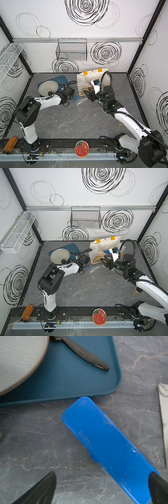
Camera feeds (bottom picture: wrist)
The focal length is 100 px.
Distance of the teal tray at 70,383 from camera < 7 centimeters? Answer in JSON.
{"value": false}
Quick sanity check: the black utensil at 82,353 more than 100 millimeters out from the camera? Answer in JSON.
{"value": true}
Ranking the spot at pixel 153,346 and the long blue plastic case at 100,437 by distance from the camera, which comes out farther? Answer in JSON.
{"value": "spot at pixel 153,346"}
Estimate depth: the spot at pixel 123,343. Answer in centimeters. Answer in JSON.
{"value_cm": 18.5}
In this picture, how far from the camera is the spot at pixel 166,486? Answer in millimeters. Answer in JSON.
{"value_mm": 60}
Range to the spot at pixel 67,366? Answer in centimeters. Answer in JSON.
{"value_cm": 16.9}
